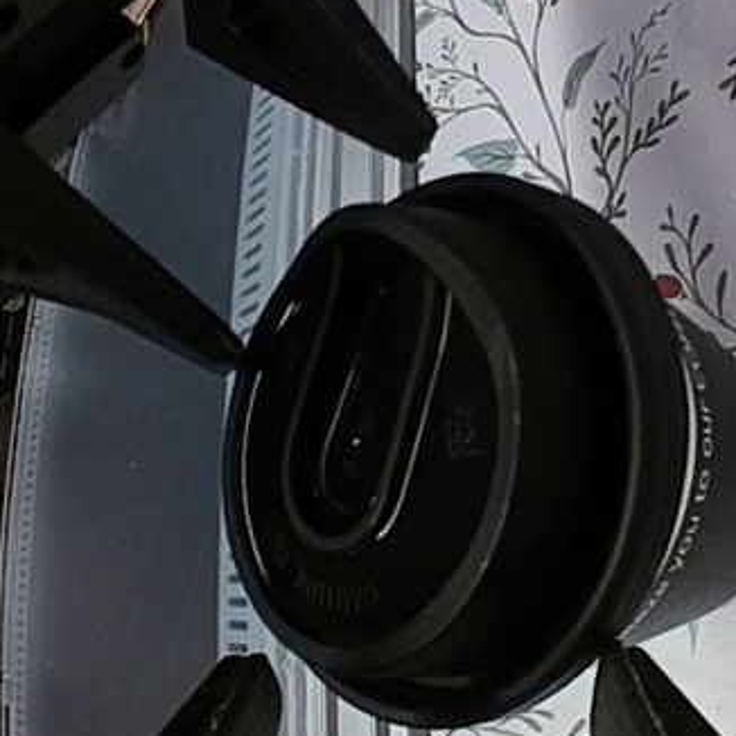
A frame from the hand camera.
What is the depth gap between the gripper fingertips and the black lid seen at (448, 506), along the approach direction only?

0.7 inches

